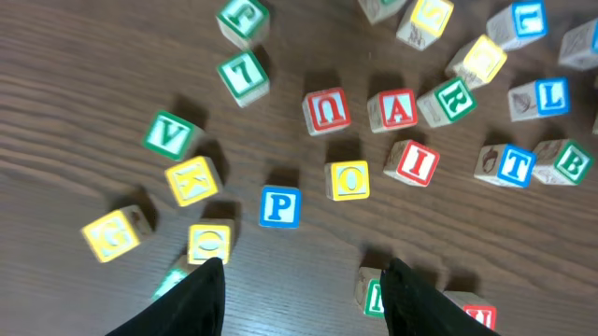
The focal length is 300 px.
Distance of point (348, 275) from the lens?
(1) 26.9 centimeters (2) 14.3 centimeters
(1) 26.9 centimeters
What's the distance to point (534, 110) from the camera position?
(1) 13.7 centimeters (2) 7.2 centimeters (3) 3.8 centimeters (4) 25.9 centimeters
(4) 25.9 centimeters
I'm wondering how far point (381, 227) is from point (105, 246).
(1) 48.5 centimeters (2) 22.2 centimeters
(2) 22.2 centimeters
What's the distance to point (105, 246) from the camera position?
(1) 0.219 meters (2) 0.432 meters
(1) 0.219 meters
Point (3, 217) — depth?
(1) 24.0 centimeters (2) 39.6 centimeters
(1) 24.0 centimeters
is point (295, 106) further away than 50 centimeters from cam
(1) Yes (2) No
(2) No
